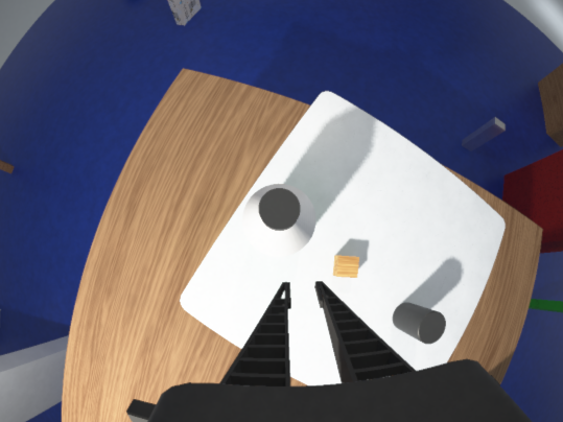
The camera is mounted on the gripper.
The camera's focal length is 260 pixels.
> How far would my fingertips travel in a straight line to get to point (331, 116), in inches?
My estimate: 13 inches.
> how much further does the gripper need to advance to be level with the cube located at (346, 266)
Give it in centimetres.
18 centimetres from the fingertips.
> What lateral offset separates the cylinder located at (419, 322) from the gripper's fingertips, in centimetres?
16 centimetres to the right, approximately.
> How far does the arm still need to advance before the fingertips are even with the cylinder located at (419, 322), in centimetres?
Estimated 11 centimetres.
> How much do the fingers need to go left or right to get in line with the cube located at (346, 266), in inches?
3 inches to the right.
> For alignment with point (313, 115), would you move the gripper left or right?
Right!
